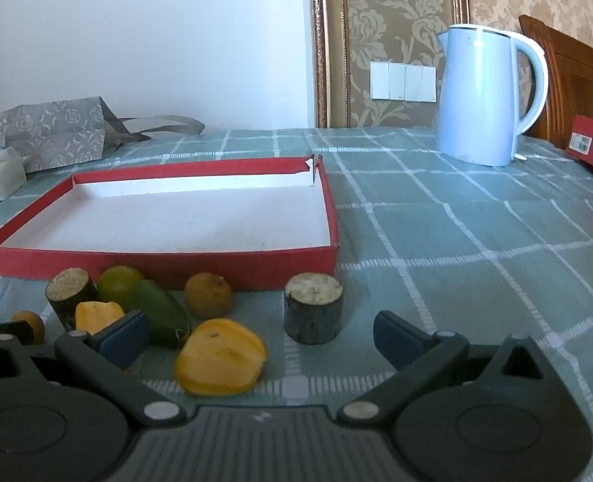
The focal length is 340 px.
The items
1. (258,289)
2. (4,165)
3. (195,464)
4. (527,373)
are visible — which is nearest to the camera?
(195,464)

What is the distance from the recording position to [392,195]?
1.247 feet

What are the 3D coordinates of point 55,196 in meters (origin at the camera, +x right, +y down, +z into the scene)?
(-0.290, -0.053, 0.336)

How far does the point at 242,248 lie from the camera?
28.0 centimetres

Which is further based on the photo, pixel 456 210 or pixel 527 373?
pixel 456 210

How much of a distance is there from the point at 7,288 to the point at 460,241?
1.363 ft

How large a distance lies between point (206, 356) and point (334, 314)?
7.3cm

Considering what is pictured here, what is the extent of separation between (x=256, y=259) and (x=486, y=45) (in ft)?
1.678

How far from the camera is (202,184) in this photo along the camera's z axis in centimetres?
38.4

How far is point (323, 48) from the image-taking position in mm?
663

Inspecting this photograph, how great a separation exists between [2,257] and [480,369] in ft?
1.115

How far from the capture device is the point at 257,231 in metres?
0.304

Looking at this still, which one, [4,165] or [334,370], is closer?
[334,370]

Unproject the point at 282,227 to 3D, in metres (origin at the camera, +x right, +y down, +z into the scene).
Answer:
(-0.013, -0.013, 0.310)

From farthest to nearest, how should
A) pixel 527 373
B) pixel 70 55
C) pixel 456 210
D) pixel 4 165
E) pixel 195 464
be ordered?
pixel 70 55 → pixel 4 165 → pixel 456 210 → pixel 527 373 → pixel 195 464

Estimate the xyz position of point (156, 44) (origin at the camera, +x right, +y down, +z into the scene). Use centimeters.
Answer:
(-33.8, -48.9, 69.3)

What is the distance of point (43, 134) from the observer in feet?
1.570

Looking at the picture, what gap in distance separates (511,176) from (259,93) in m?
0.607

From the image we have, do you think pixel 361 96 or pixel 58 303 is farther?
pixel 361 96

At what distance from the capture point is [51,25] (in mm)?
602

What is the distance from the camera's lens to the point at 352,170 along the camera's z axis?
1.476 ft

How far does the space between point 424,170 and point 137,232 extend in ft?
1.259

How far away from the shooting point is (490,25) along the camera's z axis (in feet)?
2.299
